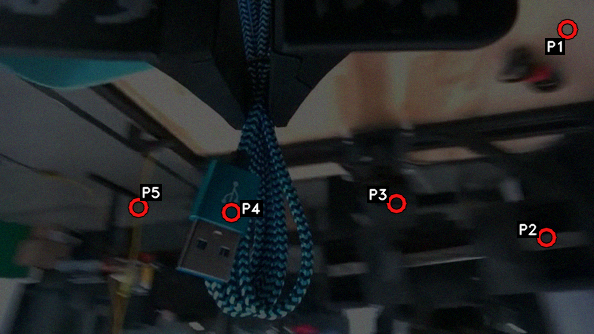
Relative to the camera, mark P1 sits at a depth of 35.6 centimeters.
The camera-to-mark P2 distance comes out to 19.0 centimeters.
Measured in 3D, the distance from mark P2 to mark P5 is 391.4 centimeters.
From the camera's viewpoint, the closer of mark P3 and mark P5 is mark P3.
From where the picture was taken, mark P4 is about 8.3 centimeters away.
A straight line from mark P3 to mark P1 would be 30.9 centimeters long.
